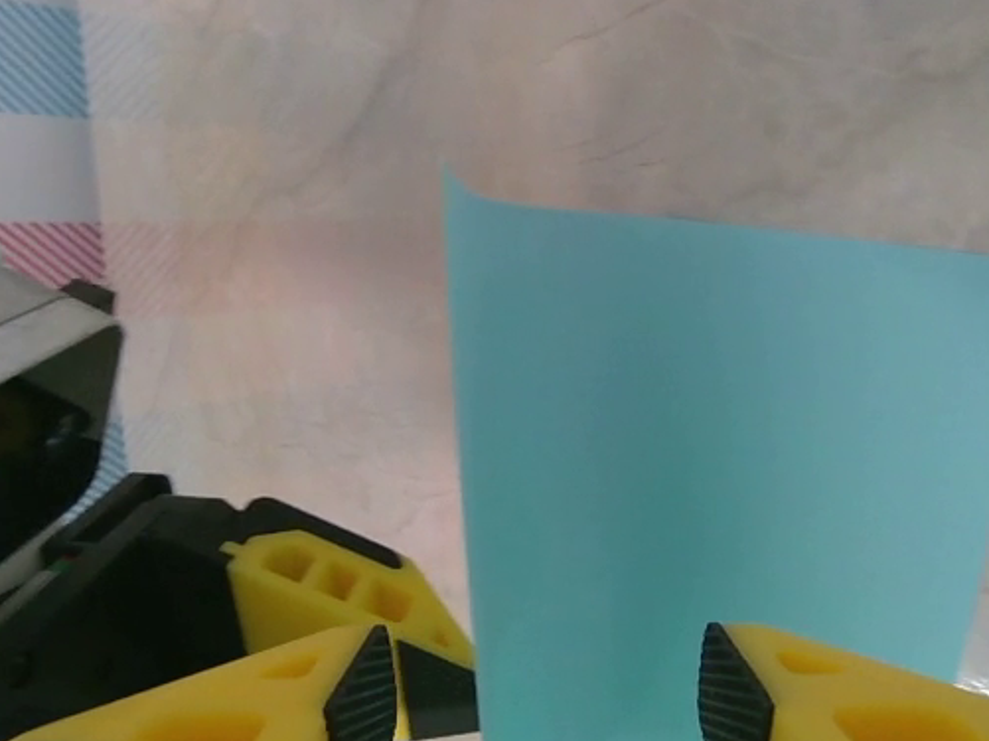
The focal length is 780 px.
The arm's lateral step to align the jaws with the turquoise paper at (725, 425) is 4 cm to the right.
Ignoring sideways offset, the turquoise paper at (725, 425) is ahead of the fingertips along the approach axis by 9 cm.
